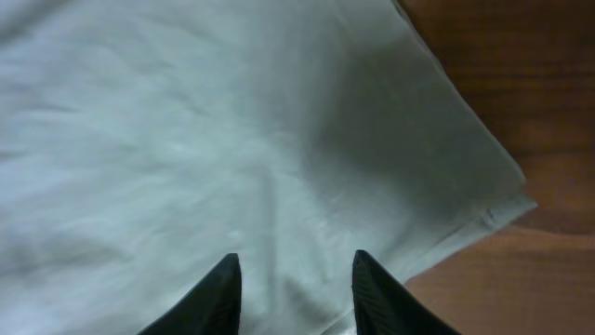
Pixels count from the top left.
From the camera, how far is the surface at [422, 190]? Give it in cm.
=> 14.6
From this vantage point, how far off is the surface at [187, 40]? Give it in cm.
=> 15.4
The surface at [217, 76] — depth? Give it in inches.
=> 6.1
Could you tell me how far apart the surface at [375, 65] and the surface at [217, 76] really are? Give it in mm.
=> 79
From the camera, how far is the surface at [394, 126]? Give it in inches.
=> 5.7
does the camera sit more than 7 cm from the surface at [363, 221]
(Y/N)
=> Y
